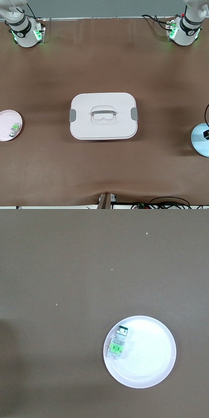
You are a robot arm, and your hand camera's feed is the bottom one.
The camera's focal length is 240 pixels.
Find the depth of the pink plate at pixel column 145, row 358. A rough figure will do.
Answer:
61 centimetres
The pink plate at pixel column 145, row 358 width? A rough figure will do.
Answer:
19 centimetres
